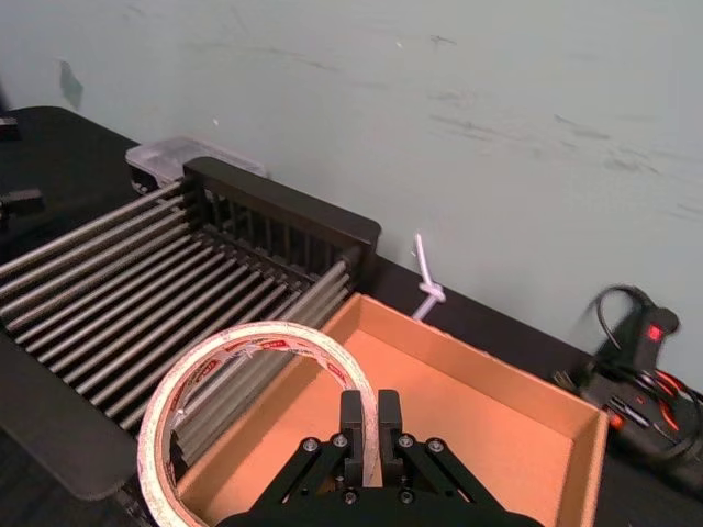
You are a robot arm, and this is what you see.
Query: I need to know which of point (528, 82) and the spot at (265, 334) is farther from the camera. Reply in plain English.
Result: Of point (528, 82) and the spot at (265, 334), the one sitting further away is point (528, 82).
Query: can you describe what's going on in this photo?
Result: a black gripper is holding a roll of tape over an open cardboard box on a dark table. to the left is a black rack with a row of metal rods, and on the right there's a dark device with cables. a scuffed wall runs along the back.
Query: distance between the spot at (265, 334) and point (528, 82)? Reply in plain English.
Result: The distance separating the spot at (265, 334) and point (528, 82) is roughly 0.262 metres.
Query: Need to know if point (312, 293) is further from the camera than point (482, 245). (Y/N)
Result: N.
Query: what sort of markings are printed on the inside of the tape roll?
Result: small red logos or labels with lettering
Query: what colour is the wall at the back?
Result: pale grey
